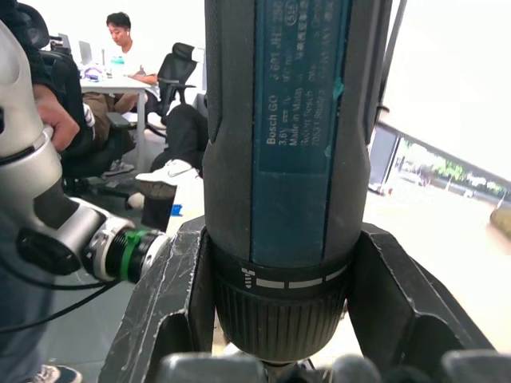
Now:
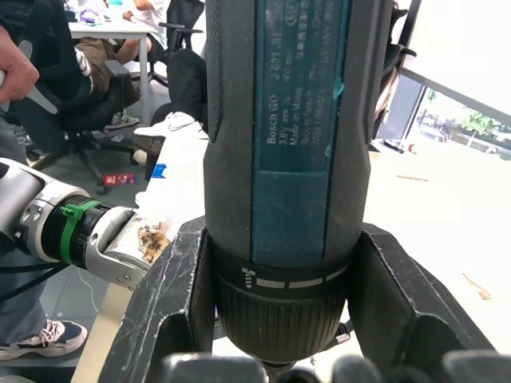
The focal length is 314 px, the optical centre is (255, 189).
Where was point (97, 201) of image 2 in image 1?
[144, 231]
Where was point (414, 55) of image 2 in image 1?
[388, 111]
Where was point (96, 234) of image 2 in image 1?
[150, 256]
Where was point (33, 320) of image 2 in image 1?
[30, 364]
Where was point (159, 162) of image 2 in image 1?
[175, 203]
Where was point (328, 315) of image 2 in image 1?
on the gripper
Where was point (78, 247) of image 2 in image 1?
[137, 264]
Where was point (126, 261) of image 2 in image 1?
hidden
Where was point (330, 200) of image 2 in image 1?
on the gripper
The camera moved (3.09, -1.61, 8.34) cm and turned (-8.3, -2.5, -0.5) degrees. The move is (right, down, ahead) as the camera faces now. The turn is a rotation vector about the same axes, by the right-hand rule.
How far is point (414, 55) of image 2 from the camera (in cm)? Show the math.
Same point in image 1: (388, 111)
Lens distortion: small
Corrected for the turn = (388, 111) rotated by (8.3, 2.5, 0.5) degrees = (412, 60)
Disparity in y = 60 − 55 = 5 px, too small to triangulate
Depth ≈ 120.7 cm
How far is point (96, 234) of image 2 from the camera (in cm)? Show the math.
Same point in image 1: (150, 256)
Lens distortion: small
Corrected for the turn = (150, 256) rotated by (8.3, 2.5, 0.5) degrees = (167, 208)
Disparity in x = 167 − 96 = 71 px
Pixels from centre = 167 − 255 = -88 px
Depth = (focal length × move right − pixels from centre × move ahead) / disparity = (314 × 3.09 − (-88) × 8.34) / 71 = (970.26 − (-733.92)) / 71 = 1704.18 / 71 = 24.0 cm
